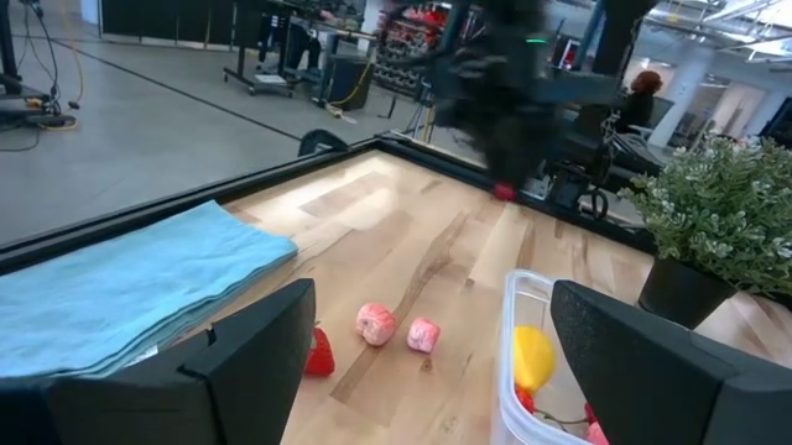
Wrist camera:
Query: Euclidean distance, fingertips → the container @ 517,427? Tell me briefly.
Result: roughly 151 mm
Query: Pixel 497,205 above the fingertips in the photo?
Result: Yes.
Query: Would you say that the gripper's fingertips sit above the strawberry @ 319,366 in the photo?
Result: Yes.
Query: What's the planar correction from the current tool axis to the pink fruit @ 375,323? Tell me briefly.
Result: It's 30 mm to the left and 122 mm down.
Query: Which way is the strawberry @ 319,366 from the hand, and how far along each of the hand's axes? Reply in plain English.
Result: 66 mm to the left, 131 mm down and 132 mm forward to reach the strawberry @ 319,366.
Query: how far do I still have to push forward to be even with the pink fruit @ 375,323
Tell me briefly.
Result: Roughly 173 mm ahead of the tips.
